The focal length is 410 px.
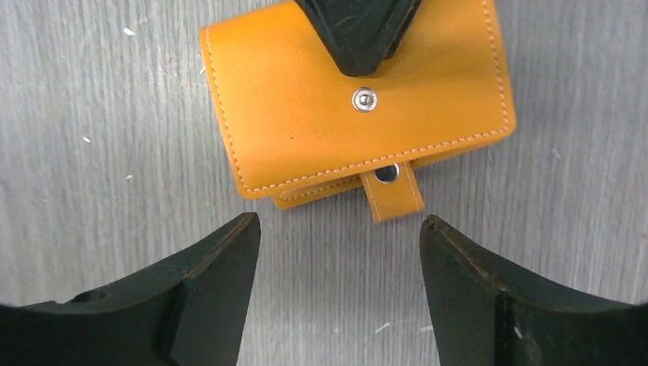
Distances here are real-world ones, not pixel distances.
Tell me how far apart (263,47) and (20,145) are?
4.71 inches

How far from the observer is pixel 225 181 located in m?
0.181

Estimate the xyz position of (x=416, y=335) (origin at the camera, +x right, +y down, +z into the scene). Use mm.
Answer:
(45, 73, 194)

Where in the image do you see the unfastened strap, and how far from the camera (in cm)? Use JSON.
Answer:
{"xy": [391, 190], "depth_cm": 15.5}

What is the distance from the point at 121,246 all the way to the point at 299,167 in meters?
0.098

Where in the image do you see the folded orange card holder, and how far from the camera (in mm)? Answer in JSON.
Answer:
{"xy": [279, 122], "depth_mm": 145}

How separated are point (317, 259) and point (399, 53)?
0.321 feet

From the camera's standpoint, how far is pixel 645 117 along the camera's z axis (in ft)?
0.554

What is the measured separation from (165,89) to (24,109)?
6.1 cm

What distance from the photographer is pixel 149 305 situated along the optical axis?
7.1cm

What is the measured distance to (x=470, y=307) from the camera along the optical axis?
91 millimetres

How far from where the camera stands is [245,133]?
0.479 feet

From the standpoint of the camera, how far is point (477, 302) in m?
0.086

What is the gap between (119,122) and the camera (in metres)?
0.176

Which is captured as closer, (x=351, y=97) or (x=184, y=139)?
(x=351, y=97)

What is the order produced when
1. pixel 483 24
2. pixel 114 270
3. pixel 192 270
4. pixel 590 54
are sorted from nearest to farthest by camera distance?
pixel 192 270 → pixel 483 24 → pixel 590 54 → pixel 114 270

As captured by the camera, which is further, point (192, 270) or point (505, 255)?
point (505, 255)

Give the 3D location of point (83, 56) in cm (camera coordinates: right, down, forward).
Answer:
(-9.9, -5.2, 17.1)

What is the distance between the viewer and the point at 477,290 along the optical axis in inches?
3.36
